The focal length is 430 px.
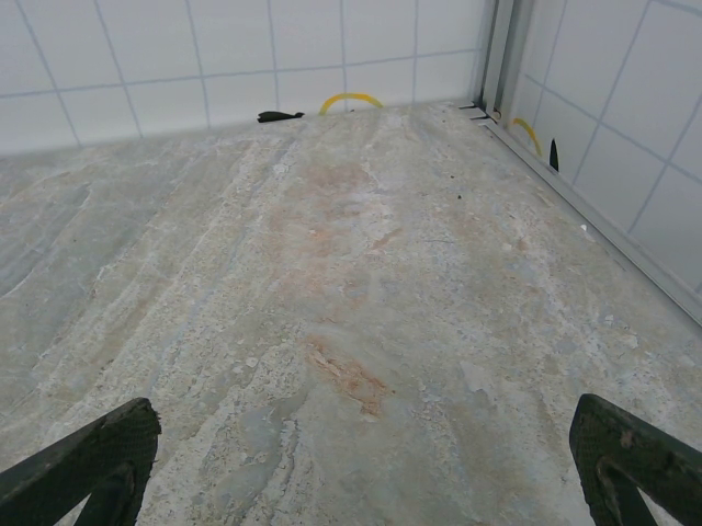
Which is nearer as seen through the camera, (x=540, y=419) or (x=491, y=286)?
(x=540, y=419)

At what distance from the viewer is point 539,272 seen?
0.260 metres

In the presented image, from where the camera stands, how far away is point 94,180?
350mm

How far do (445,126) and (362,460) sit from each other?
324mm

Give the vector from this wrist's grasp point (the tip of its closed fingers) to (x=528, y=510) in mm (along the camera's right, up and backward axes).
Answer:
(65, -61, -69)

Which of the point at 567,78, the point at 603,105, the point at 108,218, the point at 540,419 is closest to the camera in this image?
the point at 540,419

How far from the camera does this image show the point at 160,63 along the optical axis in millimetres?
408

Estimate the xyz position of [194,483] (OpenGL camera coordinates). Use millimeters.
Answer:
(-65, -90, -173)

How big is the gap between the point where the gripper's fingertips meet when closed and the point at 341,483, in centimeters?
9.5

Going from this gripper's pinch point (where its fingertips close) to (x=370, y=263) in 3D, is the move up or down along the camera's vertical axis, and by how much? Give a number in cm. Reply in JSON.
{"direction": "up", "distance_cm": 3.5}

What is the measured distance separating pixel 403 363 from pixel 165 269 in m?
0.160

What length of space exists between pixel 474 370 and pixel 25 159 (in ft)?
1.373

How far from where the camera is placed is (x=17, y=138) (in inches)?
16.57

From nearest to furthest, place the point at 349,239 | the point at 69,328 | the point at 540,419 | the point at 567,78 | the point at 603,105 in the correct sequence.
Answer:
the point at 540,419, the point at 69,328, the point at 349,239, the point at 603,105, the point at 567,78

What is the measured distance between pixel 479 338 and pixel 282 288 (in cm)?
11.4

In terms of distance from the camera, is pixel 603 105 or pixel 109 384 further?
pixel 603 105

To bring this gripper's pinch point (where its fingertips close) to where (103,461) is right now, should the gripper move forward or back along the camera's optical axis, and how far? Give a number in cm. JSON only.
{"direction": "back", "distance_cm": 1.9}

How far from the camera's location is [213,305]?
0.803 feet

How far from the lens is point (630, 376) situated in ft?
0.676

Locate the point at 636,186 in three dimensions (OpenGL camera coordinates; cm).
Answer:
(22.0, 6.0, -33.2)

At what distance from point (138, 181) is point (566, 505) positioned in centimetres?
35.4

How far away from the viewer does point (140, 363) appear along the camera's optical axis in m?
0.217

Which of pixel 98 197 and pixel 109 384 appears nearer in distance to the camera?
pixel 109 384

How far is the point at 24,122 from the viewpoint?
1.355ft

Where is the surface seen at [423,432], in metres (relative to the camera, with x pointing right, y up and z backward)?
(0.030, -0.074, -0.188)

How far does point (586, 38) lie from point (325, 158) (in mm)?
243

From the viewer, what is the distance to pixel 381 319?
23.5 centimetres
